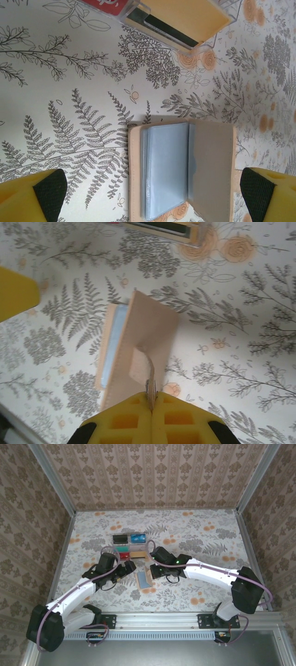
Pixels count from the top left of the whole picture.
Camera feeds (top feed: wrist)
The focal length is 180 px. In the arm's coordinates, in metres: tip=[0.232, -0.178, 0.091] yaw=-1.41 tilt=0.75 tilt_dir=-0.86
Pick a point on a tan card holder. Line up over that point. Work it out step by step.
Tan card holder: pixel (210, 174)
Spot straight below the gripper: (95, 145)
Offset right in the picture ≈ 0.096 m
Offset up in the picture ≈ -0.037 m
Picture right, in the arm's axes = (cos(yaw), sin(yaw)) = (cos(-1.41), sin(-1.41)) = (0.160, -0.987)
Picture up, in the arm's axes = (-sin(yaw), cos(yaw)) = (0.987, 0.160)
Move = offset right · picture right + offset up · picture up = 0.096 · (0.160, -0.987) + (-0.037) · (0.987, 0.160) = (-0.021, -0.101) m
Goal = tip + move = (0.232, -0.178) + (-0.021, -0.101) = (0.211, -0.279) m
Distance to move = √((-0.021)² + (-0.101)²) = 0.103 m
Lined up to begin with (within 0.02 m)? 0.103 ≥ 0.02, so no
